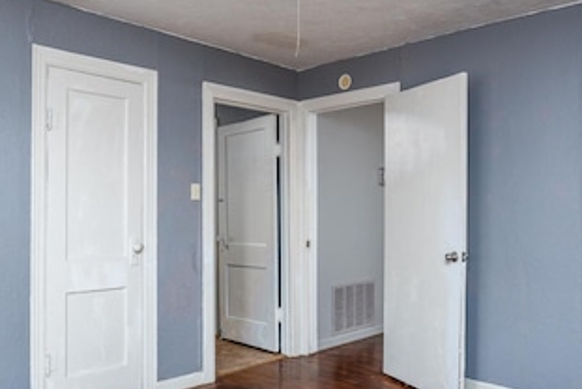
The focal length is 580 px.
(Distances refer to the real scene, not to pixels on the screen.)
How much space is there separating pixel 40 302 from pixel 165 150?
1252 millimetres

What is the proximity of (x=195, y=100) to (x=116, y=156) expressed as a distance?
2.44 ft

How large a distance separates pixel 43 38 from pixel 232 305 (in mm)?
2895

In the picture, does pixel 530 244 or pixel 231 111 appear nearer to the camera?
pixel 530 244

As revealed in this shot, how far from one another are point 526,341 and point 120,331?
2548 mm

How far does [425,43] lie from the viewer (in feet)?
13.4

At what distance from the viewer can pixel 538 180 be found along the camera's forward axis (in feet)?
11.6

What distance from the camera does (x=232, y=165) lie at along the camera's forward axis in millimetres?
5264

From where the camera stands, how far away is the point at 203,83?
13.6 ft

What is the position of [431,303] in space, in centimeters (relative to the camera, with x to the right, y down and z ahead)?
(93, 72, 377)

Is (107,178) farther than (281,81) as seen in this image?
No

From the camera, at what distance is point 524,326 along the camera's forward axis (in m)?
3.56

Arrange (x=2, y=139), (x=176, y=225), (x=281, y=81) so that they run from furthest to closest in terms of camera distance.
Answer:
1. (x=281, y=81)
2. (x=176, y=225)
3. (x=2, y=139)

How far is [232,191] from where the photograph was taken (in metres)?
5.25

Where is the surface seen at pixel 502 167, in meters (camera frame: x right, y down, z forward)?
(1.36, -0.17, 3.70)

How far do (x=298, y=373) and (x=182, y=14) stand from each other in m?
2.66

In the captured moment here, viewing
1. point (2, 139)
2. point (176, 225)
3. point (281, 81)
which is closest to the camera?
point (2, 139)

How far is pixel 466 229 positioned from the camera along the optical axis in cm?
375

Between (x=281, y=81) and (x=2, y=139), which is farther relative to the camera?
(x=281, y=81)

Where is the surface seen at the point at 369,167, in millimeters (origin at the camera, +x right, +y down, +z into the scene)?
(737, -250, 5382)

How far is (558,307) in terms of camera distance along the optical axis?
11.2 feet

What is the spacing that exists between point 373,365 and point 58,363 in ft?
7.61

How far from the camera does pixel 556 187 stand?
3452 mm
